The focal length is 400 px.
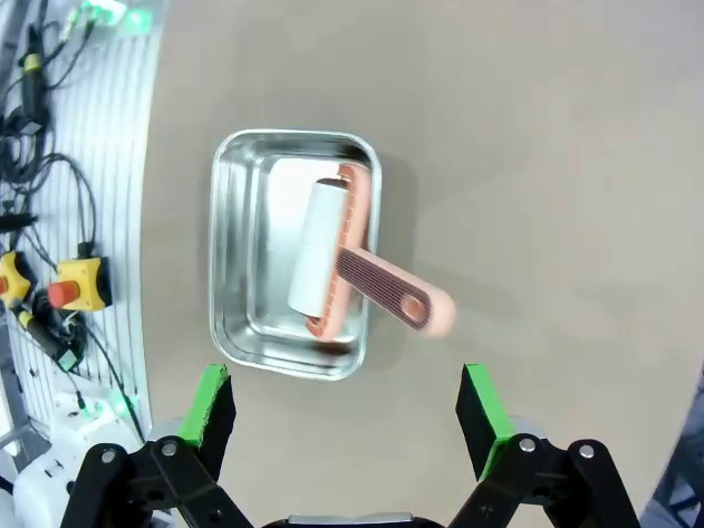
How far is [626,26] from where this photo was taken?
27.0 cm

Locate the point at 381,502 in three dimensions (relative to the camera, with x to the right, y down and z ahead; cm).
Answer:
(3.0, 25.2, 37.5)

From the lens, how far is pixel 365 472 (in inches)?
14.65

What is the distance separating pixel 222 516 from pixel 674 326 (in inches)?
16.11

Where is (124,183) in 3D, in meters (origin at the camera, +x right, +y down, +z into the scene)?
(-0.345, -0.123, 0.539)

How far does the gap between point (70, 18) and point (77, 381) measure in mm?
636

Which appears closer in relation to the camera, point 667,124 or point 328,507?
point 667,124

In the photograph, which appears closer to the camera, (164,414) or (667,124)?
(667,124)

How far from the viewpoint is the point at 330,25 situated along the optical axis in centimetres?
32.0

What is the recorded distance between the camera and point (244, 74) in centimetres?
33.9

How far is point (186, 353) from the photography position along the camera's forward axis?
389 millimetres

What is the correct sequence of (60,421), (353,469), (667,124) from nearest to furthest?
(667,124) < (353,469) < (60,421)

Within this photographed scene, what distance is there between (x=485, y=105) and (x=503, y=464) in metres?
0.298

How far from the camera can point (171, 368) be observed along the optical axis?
396mm

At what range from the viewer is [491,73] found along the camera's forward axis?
303mm

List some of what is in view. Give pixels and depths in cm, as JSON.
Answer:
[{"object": "pan", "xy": [243, 253], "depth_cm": 34.9}]

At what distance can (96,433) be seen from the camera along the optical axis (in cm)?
54.0

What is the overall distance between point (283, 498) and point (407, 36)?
482 mm
